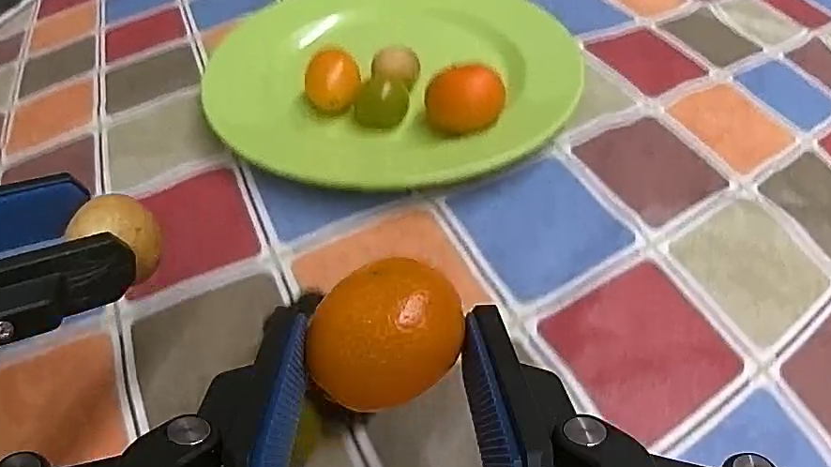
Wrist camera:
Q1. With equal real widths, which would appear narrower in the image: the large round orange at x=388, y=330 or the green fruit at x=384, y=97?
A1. the green fruit

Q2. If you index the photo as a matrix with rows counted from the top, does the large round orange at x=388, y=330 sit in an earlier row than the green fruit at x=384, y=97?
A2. no

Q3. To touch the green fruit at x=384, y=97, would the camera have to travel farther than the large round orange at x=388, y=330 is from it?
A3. yes

